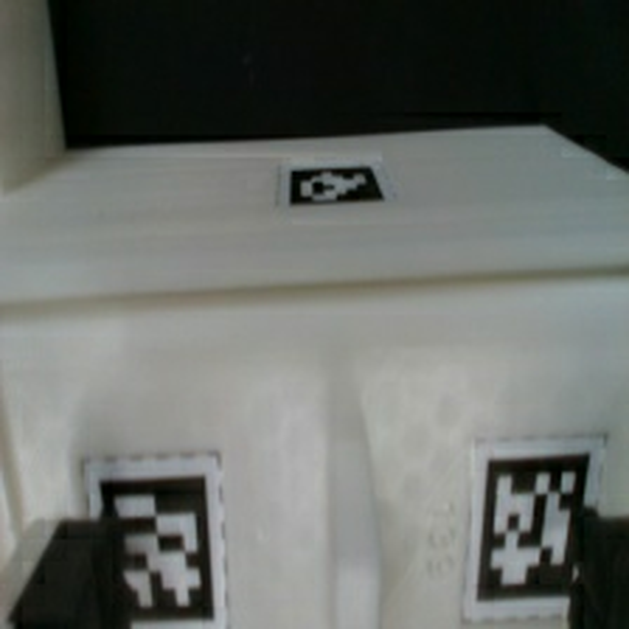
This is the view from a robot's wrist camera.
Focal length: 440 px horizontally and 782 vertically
The spot at pixel (197, 453) and the spot at pixel (212, 124): distance? In mm, please. Digits only. -> 61
distance from the spot at pixel (504, 411) to the spot at pixel (91, 388)? In mm, please. Digits only. -> 76
How long would a straight line from the spot at pixel (178, 352) to the spot at pixel (186, 68) be? In mm, please. Digits only. -> 59
From this vantage point, how far off is the spot at pixel (504, 411)? In mm, please. Digits only. -> 84
